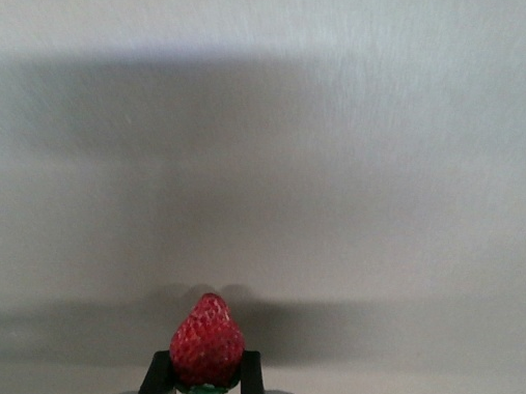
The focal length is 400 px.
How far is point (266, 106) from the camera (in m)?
0.14
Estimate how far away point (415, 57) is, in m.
0.13
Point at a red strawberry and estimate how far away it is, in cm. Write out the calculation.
Position in the image: (206, 346)
Endpoints: (190, 386), (226, 305)
Size in the image = √((226 - 190)² + (386 - 305)²) = 89 px
True size ≈ 3.3 cm
Distance = focal length · true size / size in the image = 400 · 3.3 / 89 = 14.8 cm
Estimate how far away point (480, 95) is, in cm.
13.8
